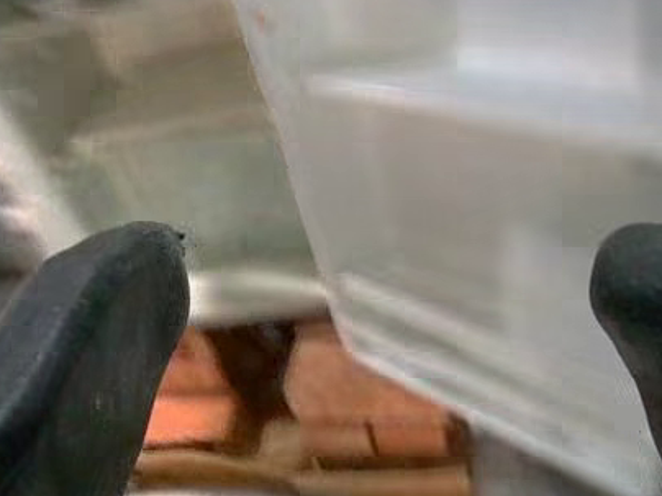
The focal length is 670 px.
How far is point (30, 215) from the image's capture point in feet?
2.641

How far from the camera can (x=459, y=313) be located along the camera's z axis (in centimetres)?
57.5

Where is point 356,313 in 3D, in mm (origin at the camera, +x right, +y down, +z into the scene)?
(26, 66, 672)

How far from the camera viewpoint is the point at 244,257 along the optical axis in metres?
0.935

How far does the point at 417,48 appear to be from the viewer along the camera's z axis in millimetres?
470

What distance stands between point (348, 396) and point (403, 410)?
7.1 centimetres

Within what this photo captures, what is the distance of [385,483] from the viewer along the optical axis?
0.858 metres

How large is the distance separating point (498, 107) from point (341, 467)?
2.015 feet

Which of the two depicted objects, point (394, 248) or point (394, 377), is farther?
point (394, 377)

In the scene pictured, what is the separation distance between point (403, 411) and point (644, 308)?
0.761 m

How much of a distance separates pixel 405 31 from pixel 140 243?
1.363ft

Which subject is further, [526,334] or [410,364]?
[410,364]

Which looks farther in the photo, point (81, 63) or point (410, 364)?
point (81, 63)

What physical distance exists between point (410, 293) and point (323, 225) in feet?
0.333

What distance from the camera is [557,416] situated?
55.2cm

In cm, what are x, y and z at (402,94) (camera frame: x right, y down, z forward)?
(5.0, -10.8, 46.0)

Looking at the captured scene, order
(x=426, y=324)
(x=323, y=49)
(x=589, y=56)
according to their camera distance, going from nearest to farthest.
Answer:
1. (x=589, y=56)
2. (x=323, y=49)
3. (x=426, y=324)

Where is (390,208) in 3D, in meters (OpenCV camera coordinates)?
(0.050, -0.033, 0.549)

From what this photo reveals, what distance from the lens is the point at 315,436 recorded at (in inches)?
34.25

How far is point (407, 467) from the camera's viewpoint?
863mm

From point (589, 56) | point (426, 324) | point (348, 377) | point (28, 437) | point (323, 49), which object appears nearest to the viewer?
point (28, 437)

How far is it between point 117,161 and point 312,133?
395 mm

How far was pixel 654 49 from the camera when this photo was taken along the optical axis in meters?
0.359
